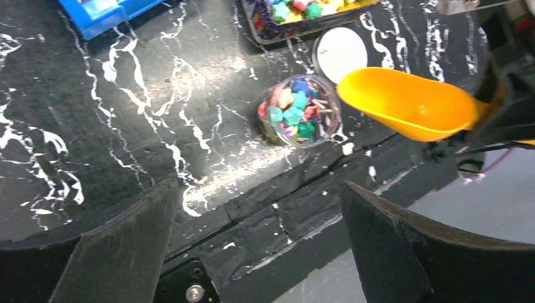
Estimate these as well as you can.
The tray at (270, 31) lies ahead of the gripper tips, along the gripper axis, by 22 cm.
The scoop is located 21 cm from the end effector's fingertips.
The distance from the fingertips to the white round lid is 30 cm.
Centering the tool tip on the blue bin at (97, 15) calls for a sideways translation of 14 cm left.
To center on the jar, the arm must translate right.
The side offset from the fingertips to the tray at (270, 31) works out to 1 cm right.
